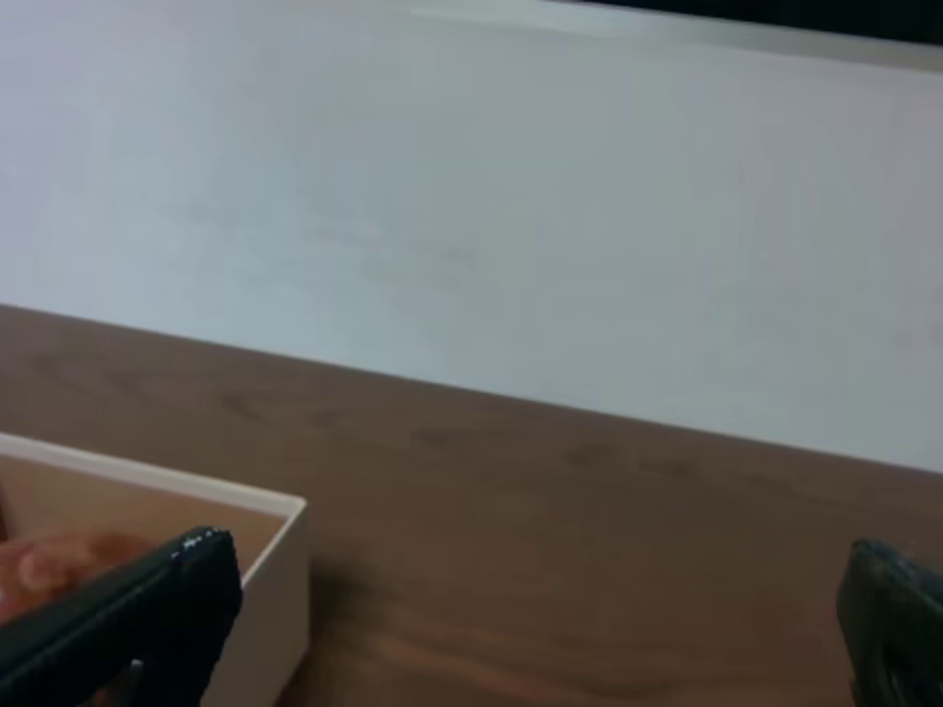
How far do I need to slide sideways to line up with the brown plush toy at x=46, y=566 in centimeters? It comes to 21.7 centimetres to the left.
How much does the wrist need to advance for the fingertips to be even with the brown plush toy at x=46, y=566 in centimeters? 14.2 centimetres in the pointing direction.
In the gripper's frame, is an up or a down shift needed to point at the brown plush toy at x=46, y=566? Shift down.
